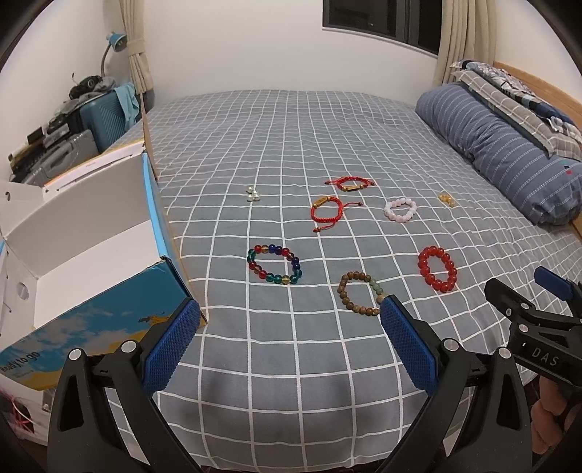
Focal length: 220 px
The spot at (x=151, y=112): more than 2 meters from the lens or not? Nope
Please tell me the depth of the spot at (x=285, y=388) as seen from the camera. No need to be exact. 0.17 meters
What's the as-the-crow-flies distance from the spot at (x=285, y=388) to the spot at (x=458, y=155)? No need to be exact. 0.98 meters
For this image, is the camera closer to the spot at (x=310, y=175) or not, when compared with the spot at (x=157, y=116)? Yep
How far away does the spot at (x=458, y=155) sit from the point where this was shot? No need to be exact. 0.67 meters
